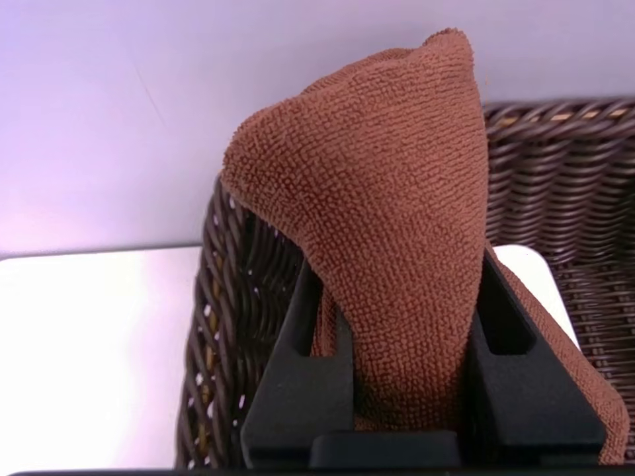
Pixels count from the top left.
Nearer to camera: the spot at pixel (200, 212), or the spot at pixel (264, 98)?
the spot at pixel (264, 98)
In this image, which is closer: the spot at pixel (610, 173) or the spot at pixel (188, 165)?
the spot at pixel (610, 173)
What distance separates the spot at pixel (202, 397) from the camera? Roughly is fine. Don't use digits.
thirteen centimetres
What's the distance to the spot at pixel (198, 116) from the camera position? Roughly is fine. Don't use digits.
eighteen centimetres
